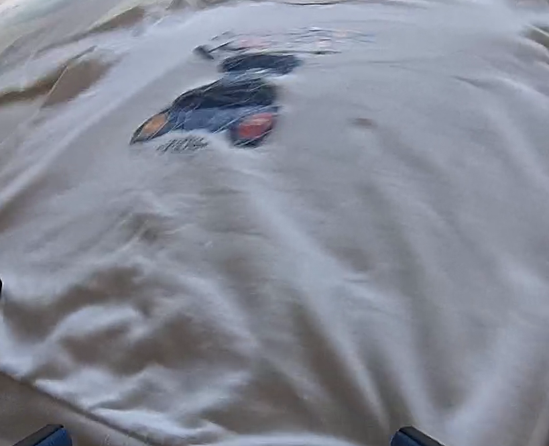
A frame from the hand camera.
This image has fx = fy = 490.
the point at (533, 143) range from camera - 22 cm
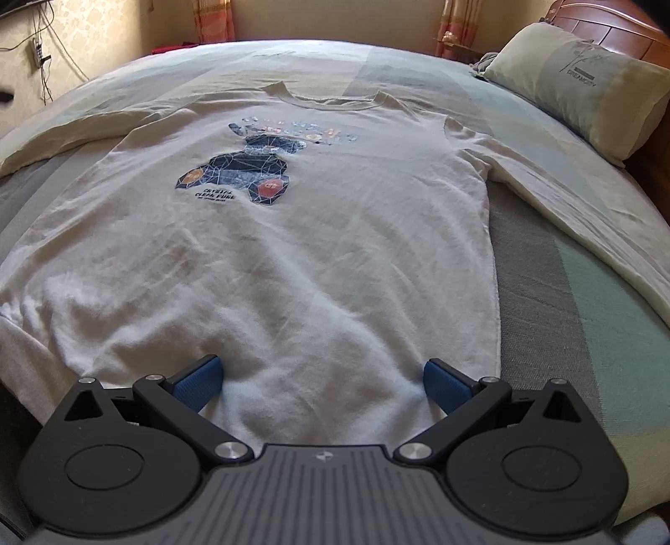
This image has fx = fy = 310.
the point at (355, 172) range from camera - 26 cm
